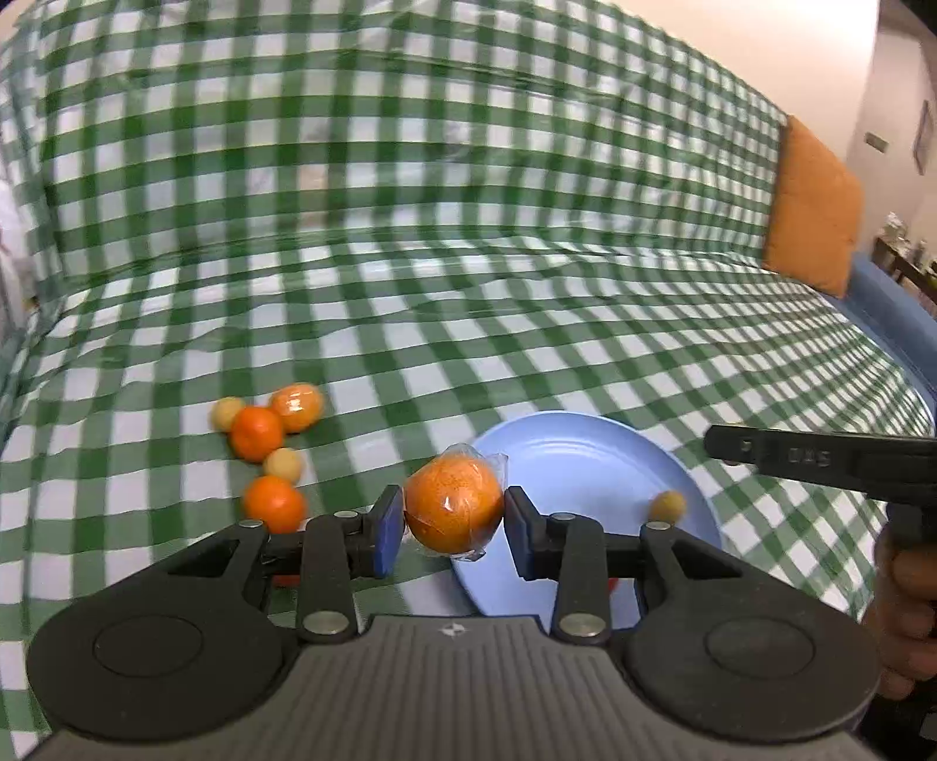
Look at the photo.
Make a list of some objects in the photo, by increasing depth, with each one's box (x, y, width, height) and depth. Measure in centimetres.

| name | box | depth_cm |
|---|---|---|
| small yellow fruit | [263, 448, 40, 36] | 26.3 |
| small yellow fruit | [648, 490, 39, 35] | 27.6 |
| small yellow fruit | [211, 397, 34, 36] | 27.8 |
| light blue plate | [453, 412, 268, 218] | 31.7 |
| green checkered cloth | [0, 0, 932, 756] | 56.6 |

